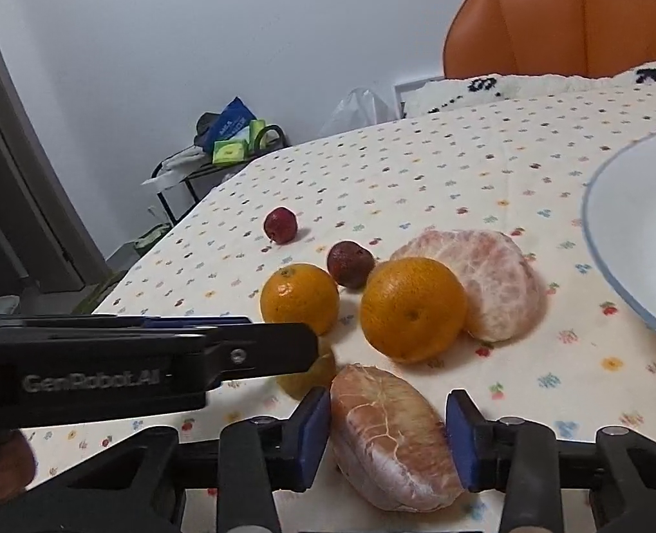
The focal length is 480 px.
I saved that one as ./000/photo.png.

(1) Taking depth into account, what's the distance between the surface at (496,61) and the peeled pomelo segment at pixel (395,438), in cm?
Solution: 78.0cm
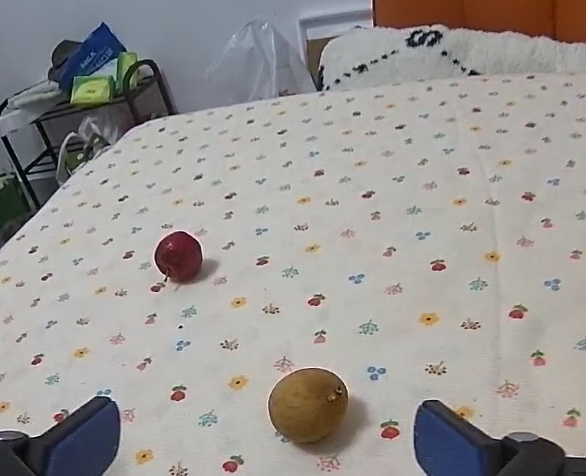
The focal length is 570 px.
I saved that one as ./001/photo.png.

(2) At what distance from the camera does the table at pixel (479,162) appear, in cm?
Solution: 31.9cm
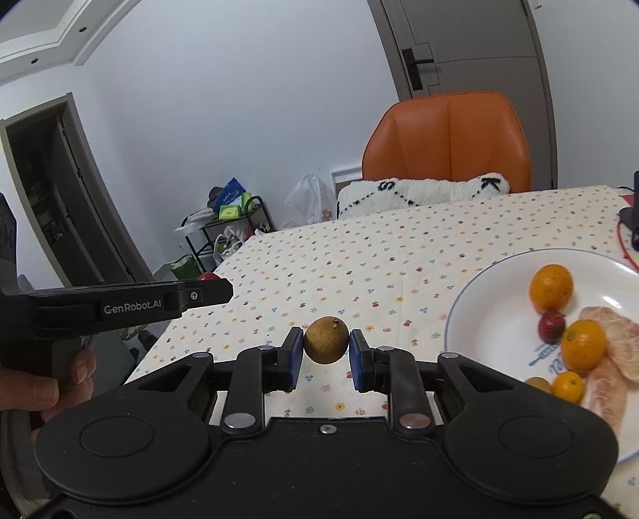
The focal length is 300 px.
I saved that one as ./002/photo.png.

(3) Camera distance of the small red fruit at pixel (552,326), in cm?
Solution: 17.7cm
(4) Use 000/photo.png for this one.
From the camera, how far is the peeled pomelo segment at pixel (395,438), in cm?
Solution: 11.8cm
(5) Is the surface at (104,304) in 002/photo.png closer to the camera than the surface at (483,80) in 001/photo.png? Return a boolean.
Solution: True
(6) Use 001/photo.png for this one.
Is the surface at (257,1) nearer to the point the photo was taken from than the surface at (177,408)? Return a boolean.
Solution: False
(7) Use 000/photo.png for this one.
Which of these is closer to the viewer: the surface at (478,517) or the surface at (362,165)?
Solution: The surface at (478,517)
